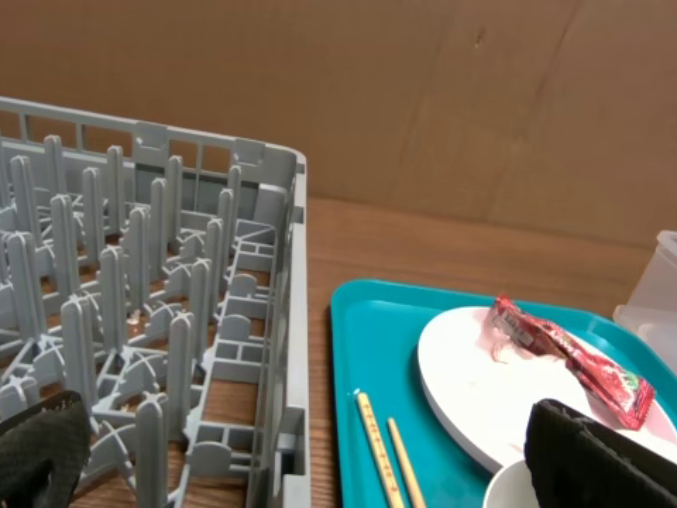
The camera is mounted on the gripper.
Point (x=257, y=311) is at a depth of 36 centimeters.
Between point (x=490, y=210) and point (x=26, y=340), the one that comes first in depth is point (x=26, y=340).
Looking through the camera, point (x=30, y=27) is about 49 centimeters away.
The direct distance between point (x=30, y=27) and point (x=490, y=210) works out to 62 centimeters.
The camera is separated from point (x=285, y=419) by 18 centimeters.
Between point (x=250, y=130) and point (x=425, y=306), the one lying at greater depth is point (x=250, y=130).
